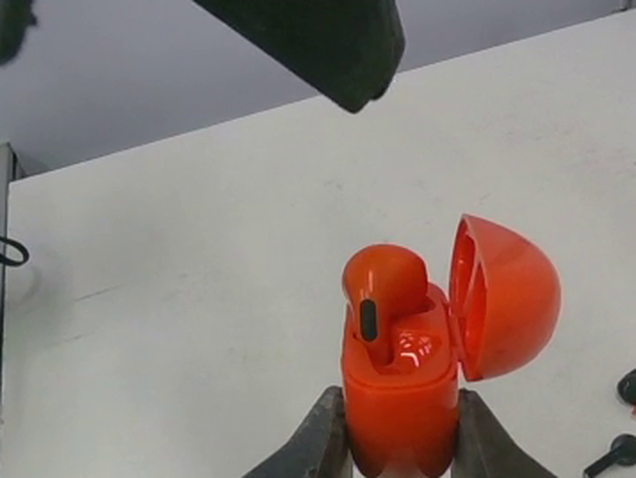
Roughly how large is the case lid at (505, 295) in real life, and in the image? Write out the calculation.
Physical size: about 2.6 cm
Opposite edges: (505, 227), (505, 373)
Size in the image = 373 - 227 = 146 px
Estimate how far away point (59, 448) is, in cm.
38.6
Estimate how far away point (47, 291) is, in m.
0.49
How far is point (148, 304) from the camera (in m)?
0.47
